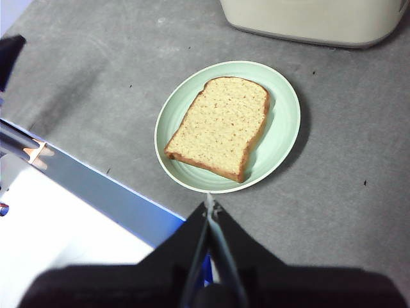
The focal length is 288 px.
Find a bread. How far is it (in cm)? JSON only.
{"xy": [221, 125], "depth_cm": 38.2}
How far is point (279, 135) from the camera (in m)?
0.369
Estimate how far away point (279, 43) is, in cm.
43.2
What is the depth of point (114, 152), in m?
0.451
